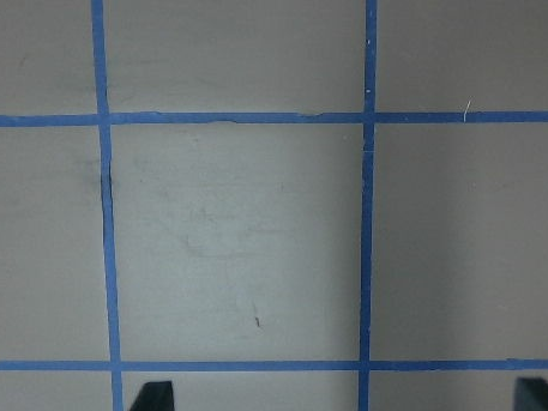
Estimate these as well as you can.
1. what is distance of point 139,122 to the camera
Tell me briefly.
Its depth is about 0.506 m.
2. Tell me the distance from the viewpoint to point 391,247. Tell me briefly.
The camera is 0.516 m from point 391,247.
3. From the camera, how far is point 361,38? Tell me briefly.
Roughly 0.484 m.
4. What's the z-distance of point 41,26 from the camera? Tell me briefly.
0.495 m or so.
5. Estimate the true distance between point 205,37 and point 241,218. Tell me briefly.
Approximately 0.166 m.
6. How far is point 391,247 from point 41,26? Tell me briefly.
That's roughly 0.372 m.
7. Work out how far point 241,218 is from the camera's viewpoint. Tell me briefly.
Roughly 0.517 m from the viewpoint.
